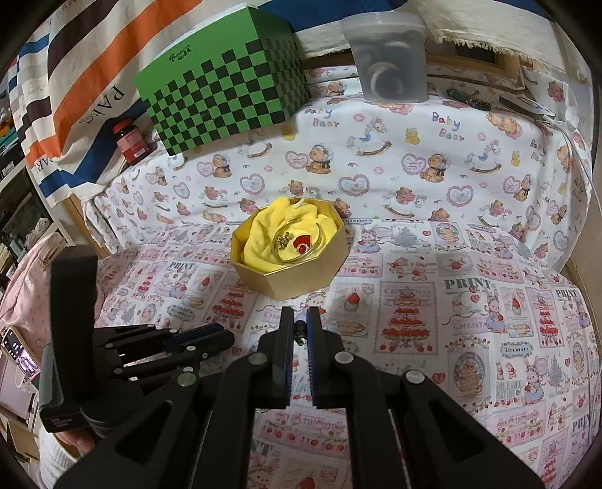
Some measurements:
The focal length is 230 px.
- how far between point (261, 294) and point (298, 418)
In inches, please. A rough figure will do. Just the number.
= 5
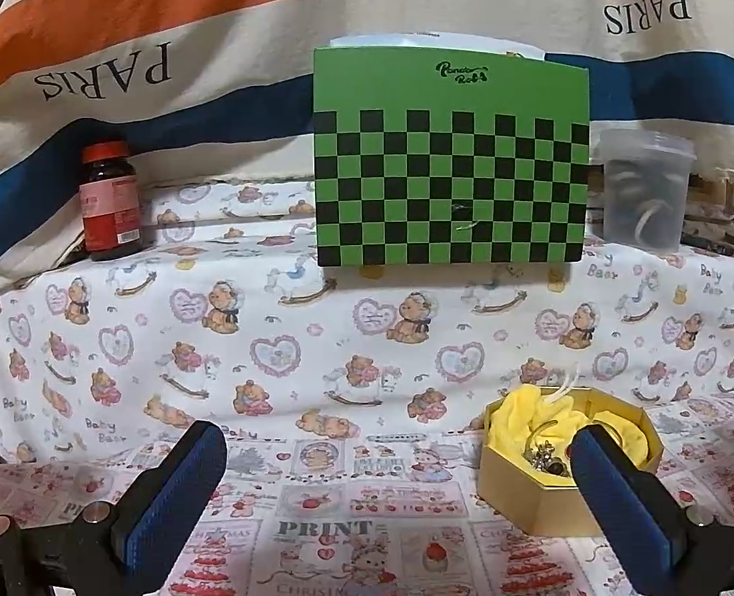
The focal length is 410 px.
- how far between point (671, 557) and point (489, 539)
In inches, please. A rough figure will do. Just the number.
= 7
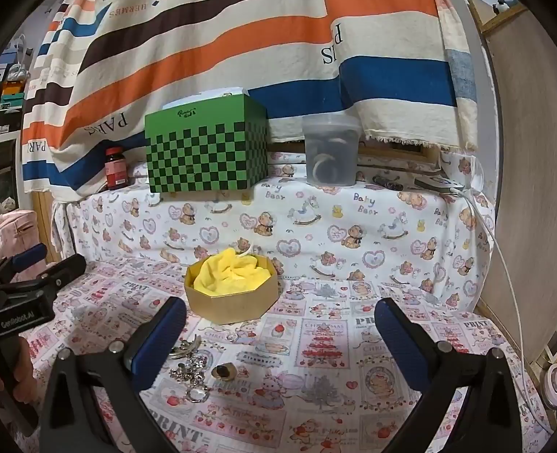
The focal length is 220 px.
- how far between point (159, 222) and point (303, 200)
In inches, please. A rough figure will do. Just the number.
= 10
